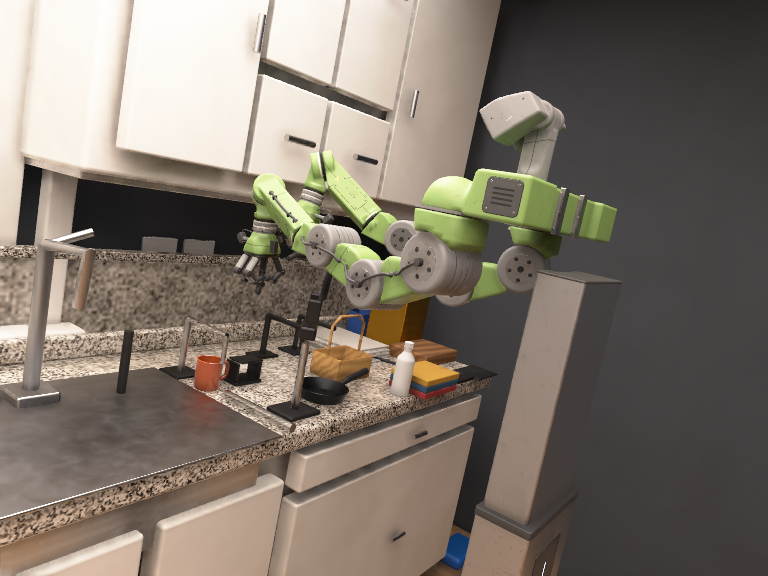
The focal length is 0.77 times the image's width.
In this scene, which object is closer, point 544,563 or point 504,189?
point 504,189

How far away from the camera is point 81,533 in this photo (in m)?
1.12

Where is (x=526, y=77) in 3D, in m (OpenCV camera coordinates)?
(0.662, -0.978, 2.789)

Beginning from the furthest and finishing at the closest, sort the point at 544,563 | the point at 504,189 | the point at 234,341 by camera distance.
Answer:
1. the point at 234,341
2. the point at 544,563
3. the point at 504,189

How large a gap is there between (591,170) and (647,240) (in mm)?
390

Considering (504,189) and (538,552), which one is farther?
(538,552)

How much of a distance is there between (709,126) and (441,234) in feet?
6.13

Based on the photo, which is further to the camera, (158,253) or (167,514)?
(158,253)

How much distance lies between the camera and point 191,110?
5.142ft

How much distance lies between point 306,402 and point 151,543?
588 mm

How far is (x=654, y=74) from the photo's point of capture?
2.47 meters

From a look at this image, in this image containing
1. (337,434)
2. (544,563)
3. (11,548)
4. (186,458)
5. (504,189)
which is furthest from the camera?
(337,434)

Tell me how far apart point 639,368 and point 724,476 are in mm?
504

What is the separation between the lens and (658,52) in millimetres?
2463

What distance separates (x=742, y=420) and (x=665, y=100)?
4.272 ft

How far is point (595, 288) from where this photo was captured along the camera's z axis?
106.7 cm

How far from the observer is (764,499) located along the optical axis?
2.26m

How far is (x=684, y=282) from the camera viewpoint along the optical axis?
2414mm

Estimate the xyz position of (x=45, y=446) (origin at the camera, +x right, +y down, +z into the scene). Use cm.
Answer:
(-67.8, 31.7, 120.1)

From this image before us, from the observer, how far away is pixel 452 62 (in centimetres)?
248.9

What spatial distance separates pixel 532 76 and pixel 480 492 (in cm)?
199.8

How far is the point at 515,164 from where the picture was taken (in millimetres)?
2823

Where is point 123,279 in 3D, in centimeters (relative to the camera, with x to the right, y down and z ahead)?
(-85.3, -2.8, 196.6)
